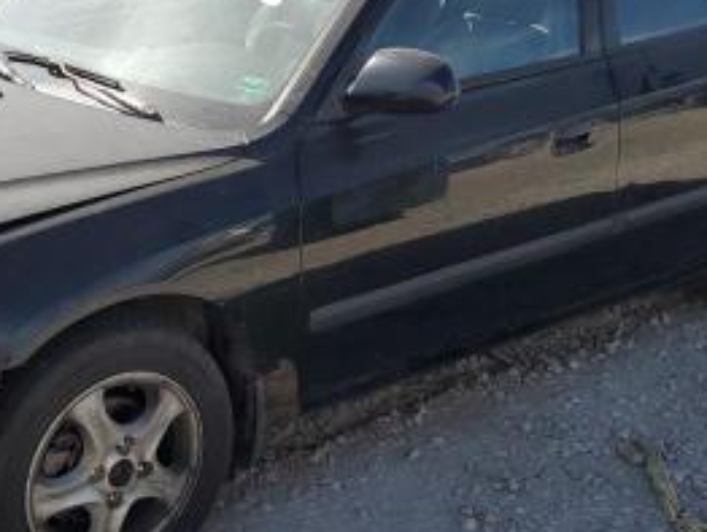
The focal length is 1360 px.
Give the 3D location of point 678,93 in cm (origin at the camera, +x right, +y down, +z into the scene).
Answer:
(103, -55, 441)

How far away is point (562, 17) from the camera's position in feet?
13.6

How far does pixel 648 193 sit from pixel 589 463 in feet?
2.97

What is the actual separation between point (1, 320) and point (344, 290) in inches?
40.3

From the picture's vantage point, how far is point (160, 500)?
3.28 metres

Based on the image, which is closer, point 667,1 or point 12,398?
point 12,398

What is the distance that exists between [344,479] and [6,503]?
1212 millimetres

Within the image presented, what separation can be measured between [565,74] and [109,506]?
74.3 inches

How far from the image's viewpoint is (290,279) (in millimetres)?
3386

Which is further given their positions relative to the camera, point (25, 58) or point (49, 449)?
point (25, 58)

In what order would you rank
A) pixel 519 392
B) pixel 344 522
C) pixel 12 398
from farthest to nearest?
pixel 519 392 → pixel 344 522 → pixel 12 398

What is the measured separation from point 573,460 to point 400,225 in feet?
3.21

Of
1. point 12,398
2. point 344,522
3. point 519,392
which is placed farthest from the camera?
point 519,392

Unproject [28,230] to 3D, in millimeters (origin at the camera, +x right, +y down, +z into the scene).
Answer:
(-714, -77, 2932)

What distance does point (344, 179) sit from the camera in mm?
3462

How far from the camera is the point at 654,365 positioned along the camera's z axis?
15.5ft

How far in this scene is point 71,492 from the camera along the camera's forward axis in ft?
10.1

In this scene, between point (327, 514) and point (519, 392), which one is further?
point (519, 392)

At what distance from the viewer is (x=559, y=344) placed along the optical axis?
4.82 metres

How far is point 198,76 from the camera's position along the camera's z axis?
11.7 ft

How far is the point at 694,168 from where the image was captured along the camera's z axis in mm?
4536

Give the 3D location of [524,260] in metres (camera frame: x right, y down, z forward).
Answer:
(0.50, -0.02, 4.01)

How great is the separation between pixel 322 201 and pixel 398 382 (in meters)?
0.67
